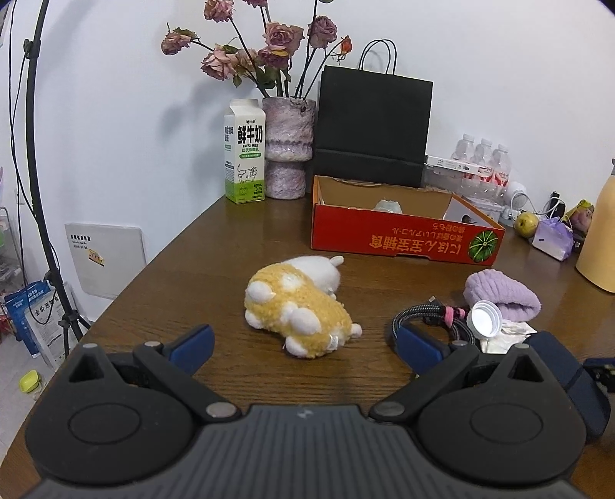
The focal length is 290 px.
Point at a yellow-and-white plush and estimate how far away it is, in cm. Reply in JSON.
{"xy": [291, 300], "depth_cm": 23.4}
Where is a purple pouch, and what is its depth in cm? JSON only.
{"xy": [549, 240], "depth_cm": 50.8}
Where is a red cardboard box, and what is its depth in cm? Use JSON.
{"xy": [438, 226], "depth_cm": 40.1}
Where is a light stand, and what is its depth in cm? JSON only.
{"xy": [71, 318], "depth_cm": 57.1}
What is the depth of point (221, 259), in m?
0.389
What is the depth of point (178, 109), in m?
0.683
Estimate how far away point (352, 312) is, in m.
0.304
